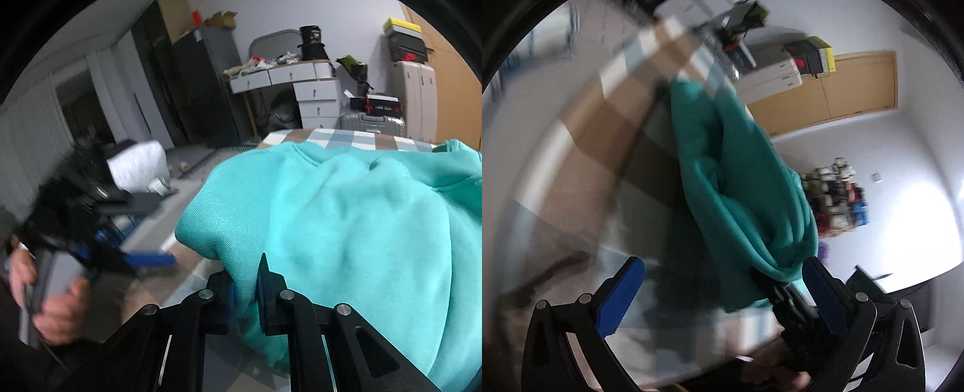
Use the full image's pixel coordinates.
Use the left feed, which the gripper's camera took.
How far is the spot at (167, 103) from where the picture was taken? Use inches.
About 82.6 in
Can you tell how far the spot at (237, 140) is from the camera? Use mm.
About 1806 mm
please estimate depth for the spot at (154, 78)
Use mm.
About 1884 mm
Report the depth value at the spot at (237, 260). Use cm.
About 8.8 cm
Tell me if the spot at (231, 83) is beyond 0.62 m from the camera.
Yes
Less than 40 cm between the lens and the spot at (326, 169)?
Yes
